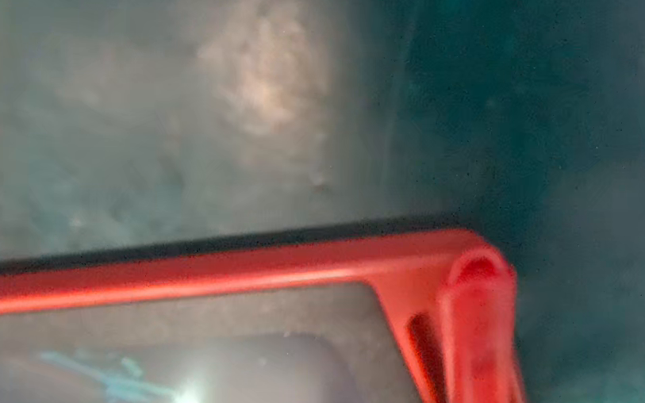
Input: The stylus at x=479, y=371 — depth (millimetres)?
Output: 76 millimetres.
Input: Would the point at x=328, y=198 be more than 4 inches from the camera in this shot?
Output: No.
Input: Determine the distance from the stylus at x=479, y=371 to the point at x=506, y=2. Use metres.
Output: 0.051 metres.
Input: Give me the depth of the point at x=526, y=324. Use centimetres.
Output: 7.8 centimetres.
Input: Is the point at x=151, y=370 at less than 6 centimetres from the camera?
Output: No.
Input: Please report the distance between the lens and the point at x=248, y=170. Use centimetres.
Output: 6.7 centimetres.
